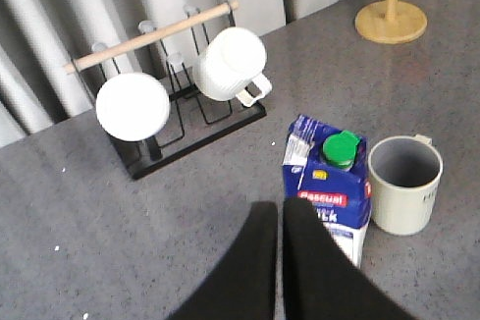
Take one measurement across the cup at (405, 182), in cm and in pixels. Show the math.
True size ≈ 11.8 cm
Endpoints: (403, 135), (409, 233)
Size in pixels = √((409 - 403)² + (233 - 135)²) = 98 px
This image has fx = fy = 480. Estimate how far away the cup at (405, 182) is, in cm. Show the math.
Depth = focal length · true size / size in pixels = 480 · 11.8 / 98 = 57.8 cm
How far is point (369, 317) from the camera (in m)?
0.07
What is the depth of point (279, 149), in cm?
71.9
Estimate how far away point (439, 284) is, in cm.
54.3
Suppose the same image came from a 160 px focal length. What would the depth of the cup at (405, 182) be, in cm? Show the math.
Depth = focal length · true size / size in pixels = 160 · 11.8 / 98 = 19.3 cm
